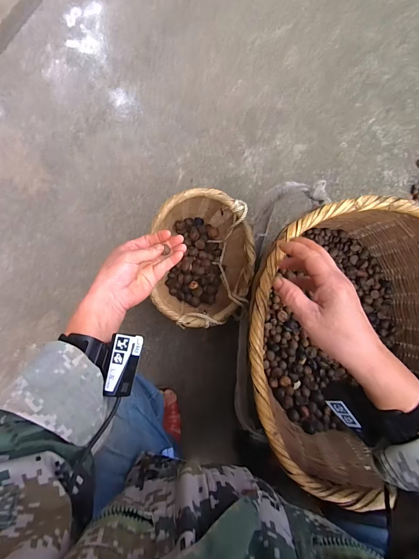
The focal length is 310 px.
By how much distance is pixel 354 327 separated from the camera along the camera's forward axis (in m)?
0.301

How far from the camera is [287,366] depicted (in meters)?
0.627

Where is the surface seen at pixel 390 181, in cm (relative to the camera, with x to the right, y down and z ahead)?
(45.0, -24.9, 76.8)

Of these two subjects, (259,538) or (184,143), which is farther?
(184,143)

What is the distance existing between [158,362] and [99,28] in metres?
0.847

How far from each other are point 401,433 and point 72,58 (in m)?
0.973

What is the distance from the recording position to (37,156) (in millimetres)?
735

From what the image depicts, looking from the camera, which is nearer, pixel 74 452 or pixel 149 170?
pixel 74 452

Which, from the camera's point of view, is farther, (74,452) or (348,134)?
(348,134)

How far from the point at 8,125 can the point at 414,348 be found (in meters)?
1.028

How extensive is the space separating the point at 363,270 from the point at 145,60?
2.348 ft

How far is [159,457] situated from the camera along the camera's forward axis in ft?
1.438

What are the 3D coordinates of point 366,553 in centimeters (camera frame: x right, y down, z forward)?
(12.2, 21.3, 26.5)

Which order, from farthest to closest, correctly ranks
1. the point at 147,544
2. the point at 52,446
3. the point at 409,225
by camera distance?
the point at 409,225
the point at 52,446
the point at 147,544

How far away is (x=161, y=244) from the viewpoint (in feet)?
1.487

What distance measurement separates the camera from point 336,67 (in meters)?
0.757

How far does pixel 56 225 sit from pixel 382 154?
824mm

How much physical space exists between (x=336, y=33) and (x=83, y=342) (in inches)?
36.64

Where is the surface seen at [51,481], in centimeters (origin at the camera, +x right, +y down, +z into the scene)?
(-14.1, 17.7, 28.7)

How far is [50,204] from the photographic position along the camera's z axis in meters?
0.738

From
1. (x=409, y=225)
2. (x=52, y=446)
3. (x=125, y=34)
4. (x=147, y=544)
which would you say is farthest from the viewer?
(x=125, y=34)

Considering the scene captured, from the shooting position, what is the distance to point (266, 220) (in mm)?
586

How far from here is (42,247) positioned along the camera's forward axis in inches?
29.13
